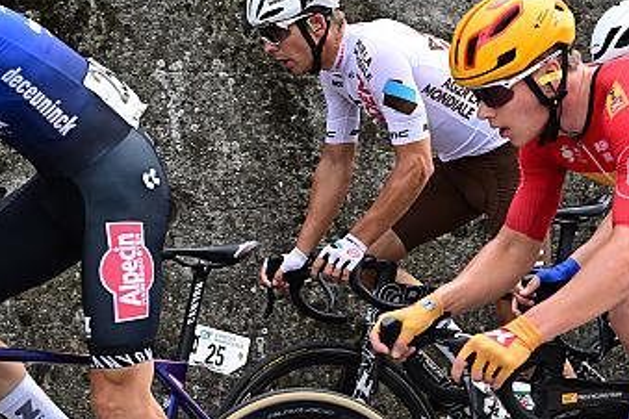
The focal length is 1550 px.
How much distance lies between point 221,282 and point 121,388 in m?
1.85

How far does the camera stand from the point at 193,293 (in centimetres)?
518

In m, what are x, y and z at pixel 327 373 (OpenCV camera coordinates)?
(0.05, 0.66, 6.25)

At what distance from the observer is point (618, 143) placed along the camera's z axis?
4242 mm

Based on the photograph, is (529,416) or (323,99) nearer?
(529,416)

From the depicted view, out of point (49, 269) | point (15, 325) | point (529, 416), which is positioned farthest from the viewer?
point (15, 325)

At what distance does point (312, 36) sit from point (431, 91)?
573mm

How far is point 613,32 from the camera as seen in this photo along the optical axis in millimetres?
5788

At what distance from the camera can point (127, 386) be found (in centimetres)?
479

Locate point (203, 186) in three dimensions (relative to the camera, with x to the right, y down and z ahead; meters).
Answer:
(-0.47, -0.10, 6.60)

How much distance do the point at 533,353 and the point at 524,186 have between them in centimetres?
76

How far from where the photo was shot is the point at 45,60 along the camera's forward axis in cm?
486

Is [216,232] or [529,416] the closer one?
[529,416]

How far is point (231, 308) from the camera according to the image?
6.62 meters

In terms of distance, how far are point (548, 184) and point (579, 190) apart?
240 cm

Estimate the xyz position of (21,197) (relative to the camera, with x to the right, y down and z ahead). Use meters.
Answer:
(-0.95, -0.04, 5.07)

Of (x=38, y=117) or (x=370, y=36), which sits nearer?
(x=38, y=117)

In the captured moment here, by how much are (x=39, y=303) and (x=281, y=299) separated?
3.45ft

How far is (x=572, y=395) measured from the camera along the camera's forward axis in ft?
14.5

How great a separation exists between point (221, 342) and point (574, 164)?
1.53 meters

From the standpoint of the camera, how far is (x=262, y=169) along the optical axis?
6685mm

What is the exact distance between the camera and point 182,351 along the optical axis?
5.19 metres

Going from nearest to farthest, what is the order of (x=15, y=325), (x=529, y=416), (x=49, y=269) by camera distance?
(x=529, y=416), (x=49, y=269), (x=15, y=325)
